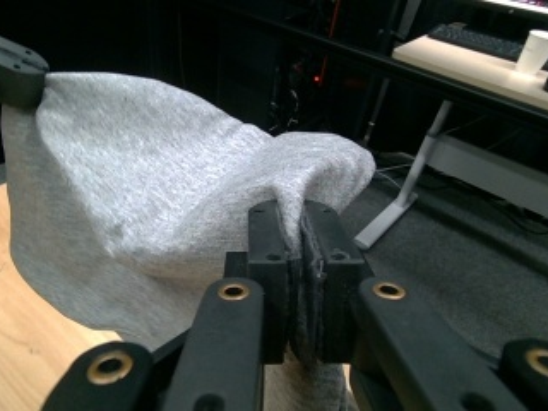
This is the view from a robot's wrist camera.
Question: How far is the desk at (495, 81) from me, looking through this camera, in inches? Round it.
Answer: 36in.

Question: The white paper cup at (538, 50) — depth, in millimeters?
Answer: 949mm.

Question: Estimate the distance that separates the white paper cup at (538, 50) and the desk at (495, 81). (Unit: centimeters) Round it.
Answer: 15cm.

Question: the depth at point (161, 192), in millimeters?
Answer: 179mm.

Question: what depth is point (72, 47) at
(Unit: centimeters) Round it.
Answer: 116cm.

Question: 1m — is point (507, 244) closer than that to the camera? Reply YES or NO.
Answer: NO.

